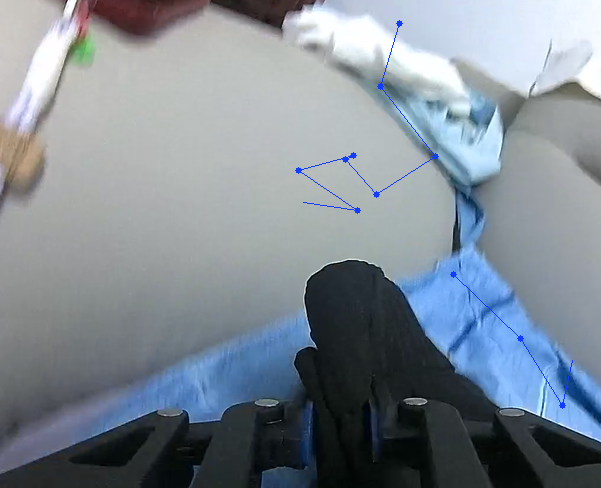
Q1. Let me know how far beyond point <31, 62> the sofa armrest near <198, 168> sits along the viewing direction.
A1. 0.070 m

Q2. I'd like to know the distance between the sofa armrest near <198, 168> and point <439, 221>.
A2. 0.313 m

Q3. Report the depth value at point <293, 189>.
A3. 0.277 m

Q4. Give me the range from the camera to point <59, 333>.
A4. 0.151 m

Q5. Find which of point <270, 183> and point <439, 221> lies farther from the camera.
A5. point <439, 221>

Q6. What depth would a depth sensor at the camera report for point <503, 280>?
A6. 0.511 m

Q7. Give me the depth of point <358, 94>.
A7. 0.426 m

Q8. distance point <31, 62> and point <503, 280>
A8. 0.531 m

